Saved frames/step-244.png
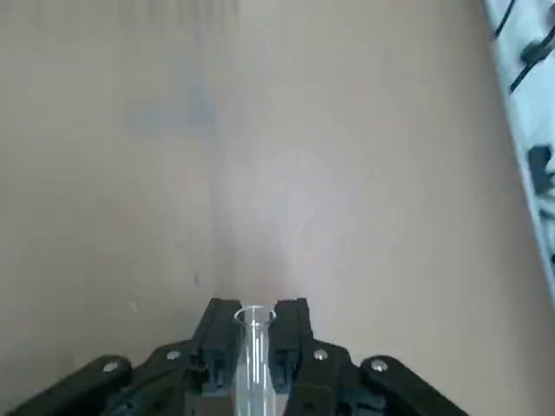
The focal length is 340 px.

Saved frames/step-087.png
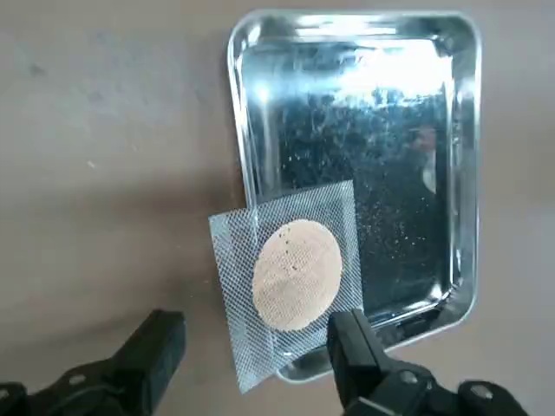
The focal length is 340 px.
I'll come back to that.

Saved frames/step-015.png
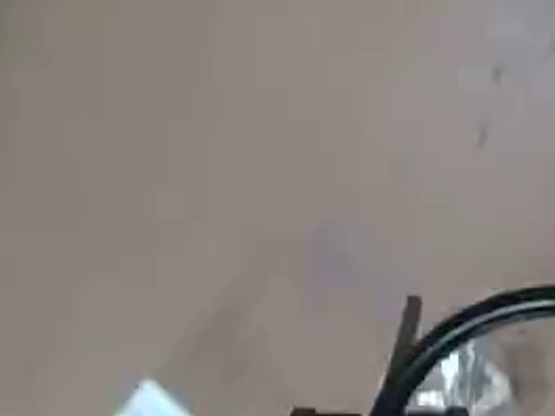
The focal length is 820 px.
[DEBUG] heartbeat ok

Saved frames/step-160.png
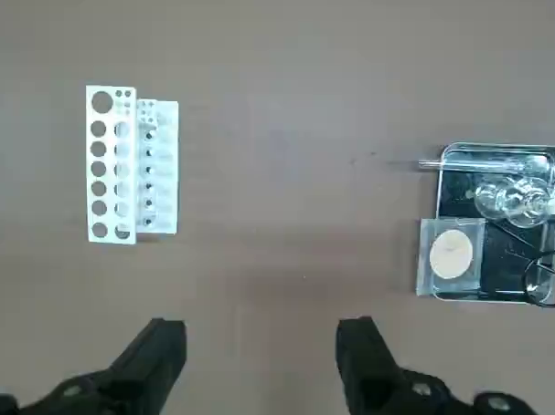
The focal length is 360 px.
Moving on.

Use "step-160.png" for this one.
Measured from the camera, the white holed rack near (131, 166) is 50.8 cm away.
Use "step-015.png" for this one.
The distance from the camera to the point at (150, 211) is 54.3 cm.
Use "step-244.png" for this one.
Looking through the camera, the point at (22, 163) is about 30.0 cm away.
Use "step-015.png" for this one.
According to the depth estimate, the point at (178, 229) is 53.7 cm from the camera.
